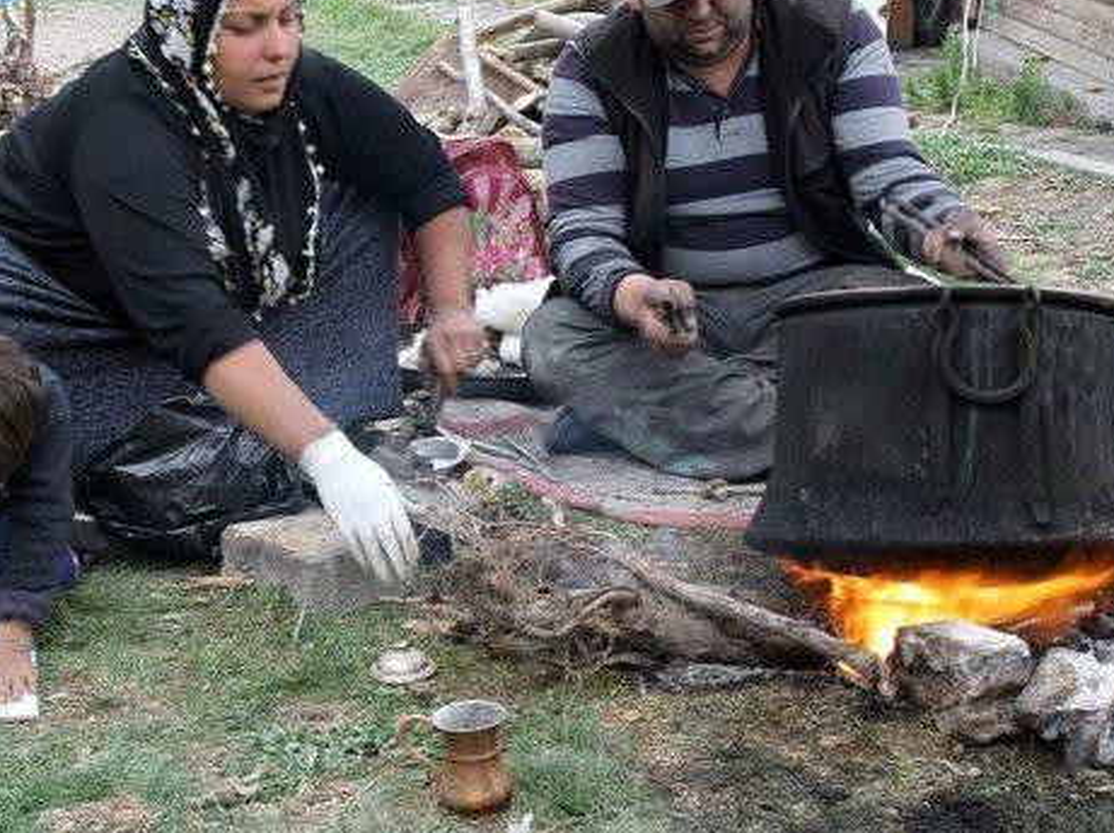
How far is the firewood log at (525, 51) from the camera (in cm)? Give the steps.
Edge pixels: (488, 49), (566, 42)
True size ≈ 32.8 cm
Size in pixels = √((566 − 488)² + (49 − 42)²) = 78 px
Focal length ≈ 1980 px
Distance = focal length × true size / size in pixels = 1980 × 32.8 / 78 = 832.6 cm
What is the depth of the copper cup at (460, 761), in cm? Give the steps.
Edge pixels: (462, 699), (462, 814)
True size ≈ 17.1 cm
Size in pixels = 814 − 699 = 115 px
Distance = focal length × true size / size in pixels = 1980 × 17.1 / 115 = 294.4 cm
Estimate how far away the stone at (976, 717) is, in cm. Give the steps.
Edge pixels: (935, 727), (1017, 715)
True size ≈ 12.8 cm
Size in pixels = √((1017 − 935)² + (727 − 715)²) = 83 px
Distance = focal length × true size / size in pixels = 1980 × 12.8 / 83 = 305.3 cm
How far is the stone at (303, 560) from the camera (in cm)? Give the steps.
Edge pixels: (230, 526), (385, 592)
True size ≈ 32.6 cm
Size in pixels = √((385 − 230)² + (592 − 526)²) = 168 px
Distance = focal length × true size / size in pixels = 1980 × 32.6 / 168 = 384.2 cm
